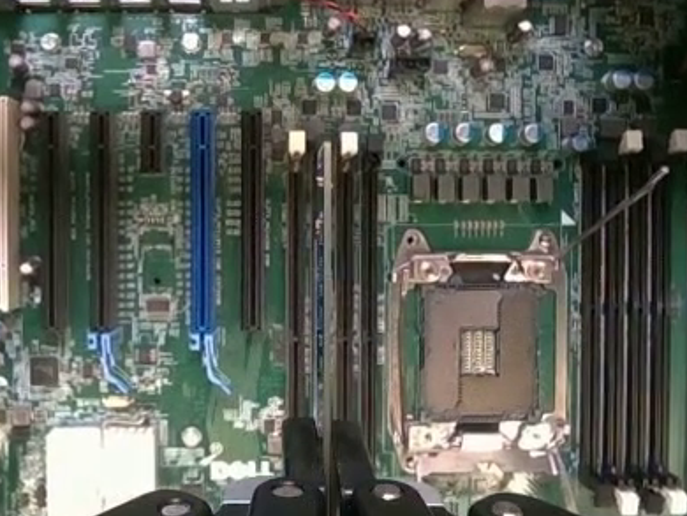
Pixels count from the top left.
- How far from the camera would you say the processor socket at x=478, y=347 is? Reply in plain English.
- Relative to the camera, the processor socket at x=478, y=347 sits at a depth of 30.1 cm.
- Estimate the distance that separates the processor socket at x=478, y=347 and the motherboard at x=147, y=294. Reply in plain English.
- The processor socket at x=478, y=347 and the motherboard at x=147, y=294 sit about 14.1 cm from each other.
- Looking at this photo, what's the depth of the motherboard at x=147, y=294? Reply in plain English.
- From the look of it, the motherboard at x=147, y=294 is 28.4 cm from the camera.
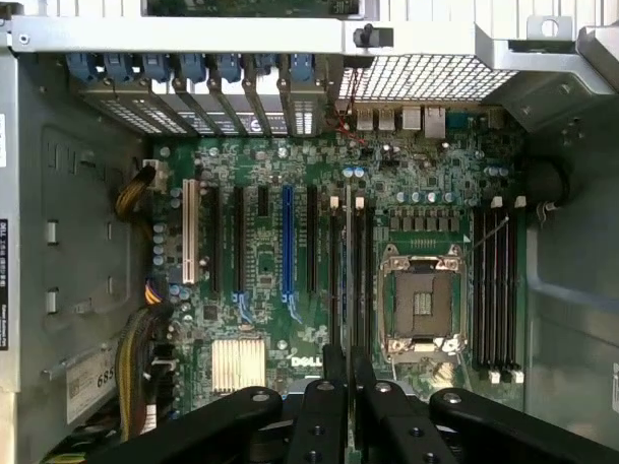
- How far from the camera would you say the spot at x=329, y=341 is? Reply in plain English.
- Relative to the camera, the spot at x=329, y=341 sits at a depth of 34.0 cm.
- Estimate the distance that separates the spot at x=329, y=341 and the CPU socket at x=422, y=303. Reply in plain English.
- The spot at x=329, y=341 and the CPU socket at x=422, y=303 sit about 8.6 cm from each other.
- Looking at this photo, what's the depth of the CPU socket at x=422, y=303? Reply in plain English.
- From the look of it, the CPU socket at x=422, y=303 is 34.2 cm from the camera.
